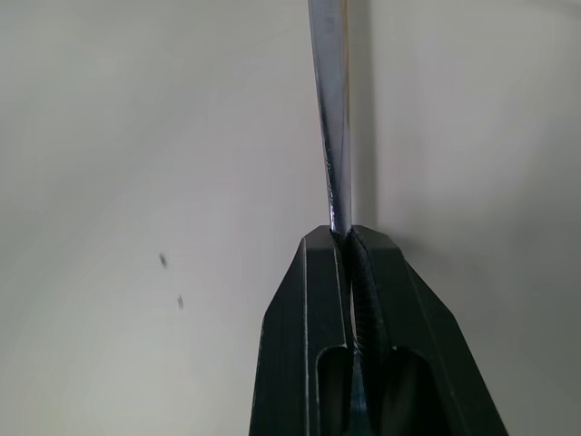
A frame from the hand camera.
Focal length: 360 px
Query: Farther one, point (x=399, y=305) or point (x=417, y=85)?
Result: Point (x=417, y=85)
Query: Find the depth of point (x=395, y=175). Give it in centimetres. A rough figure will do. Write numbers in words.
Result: Eleven centimetres
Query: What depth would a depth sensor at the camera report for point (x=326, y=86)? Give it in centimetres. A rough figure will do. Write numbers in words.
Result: Eleven centimetres
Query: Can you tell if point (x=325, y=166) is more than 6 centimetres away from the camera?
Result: Yes
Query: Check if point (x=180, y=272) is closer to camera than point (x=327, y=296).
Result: No
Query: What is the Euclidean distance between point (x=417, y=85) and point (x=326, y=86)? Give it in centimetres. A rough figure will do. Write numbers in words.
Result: Three centimetres
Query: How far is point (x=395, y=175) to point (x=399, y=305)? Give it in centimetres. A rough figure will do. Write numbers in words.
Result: Five centimetres
